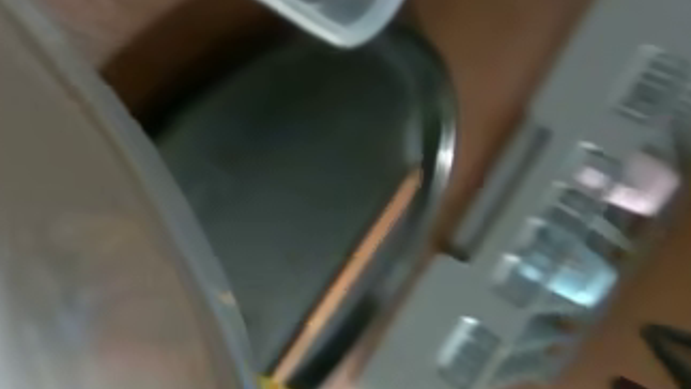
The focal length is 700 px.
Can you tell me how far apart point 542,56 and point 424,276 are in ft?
0.741

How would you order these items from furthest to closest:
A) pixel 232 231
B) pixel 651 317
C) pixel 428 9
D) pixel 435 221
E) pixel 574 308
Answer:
pixel 651 317, pixel 574 308, pixel 435 221, pixel 428 9, pixel 232 231

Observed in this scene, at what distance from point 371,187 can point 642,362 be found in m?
0.717

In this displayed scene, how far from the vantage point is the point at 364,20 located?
19.6 centimetres

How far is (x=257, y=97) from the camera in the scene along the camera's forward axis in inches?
13.33

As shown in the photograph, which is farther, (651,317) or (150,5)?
(651,317)

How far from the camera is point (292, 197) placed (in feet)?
1.358

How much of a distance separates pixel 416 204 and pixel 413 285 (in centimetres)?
14.6

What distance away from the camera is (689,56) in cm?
61.4

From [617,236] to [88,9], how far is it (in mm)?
729

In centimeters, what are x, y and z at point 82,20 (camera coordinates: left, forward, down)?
(9.5, 24.6, -6.3)

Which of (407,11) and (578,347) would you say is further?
(578,347)

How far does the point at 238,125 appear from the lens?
0.339 meters

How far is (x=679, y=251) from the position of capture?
1.041 meters

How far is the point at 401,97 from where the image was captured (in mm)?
453

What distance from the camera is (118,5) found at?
10.04 inches

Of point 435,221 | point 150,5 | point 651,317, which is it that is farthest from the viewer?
point 651,317

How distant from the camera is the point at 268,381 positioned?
0.502 metres

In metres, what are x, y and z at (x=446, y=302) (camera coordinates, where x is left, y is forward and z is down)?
(-0.094, 0.670, 0.104)

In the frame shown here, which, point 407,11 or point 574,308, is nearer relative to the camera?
point 407,11

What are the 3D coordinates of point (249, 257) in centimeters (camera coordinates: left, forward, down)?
(5.8, 41.1, 3.8)

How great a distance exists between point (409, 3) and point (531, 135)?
291 mm

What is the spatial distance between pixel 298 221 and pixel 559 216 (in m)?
0.300
